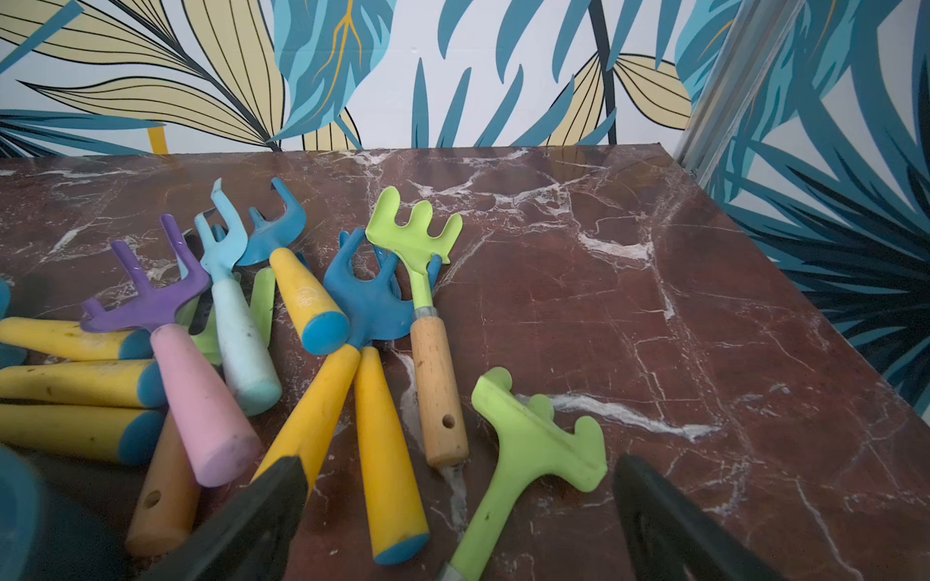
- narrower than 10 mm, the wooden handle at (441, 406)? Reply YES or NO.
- NO.
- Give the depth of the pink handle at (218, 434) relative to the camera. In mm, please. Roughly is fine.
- 149 mm.
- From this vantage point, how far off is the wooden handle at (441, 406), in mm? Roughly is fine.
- 180 mm.
